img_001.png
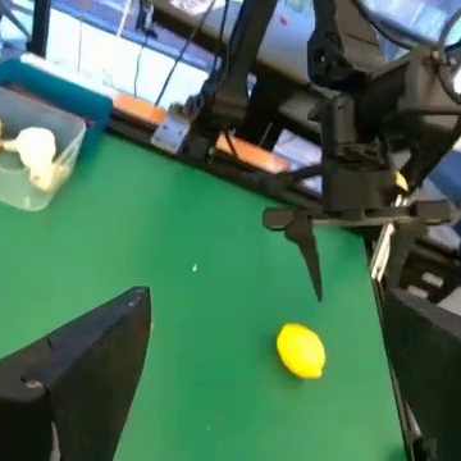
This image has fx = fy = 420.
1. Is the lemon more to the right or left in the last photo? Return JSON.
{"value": "right"}
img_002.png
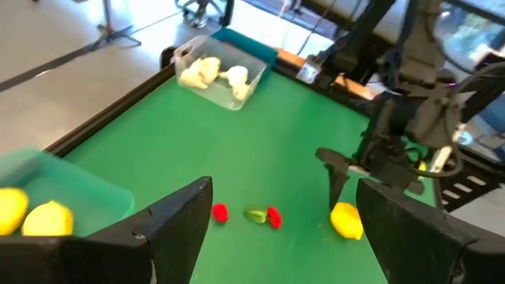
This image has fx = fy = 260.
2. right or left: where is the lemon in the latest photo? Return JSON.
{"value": "left"}
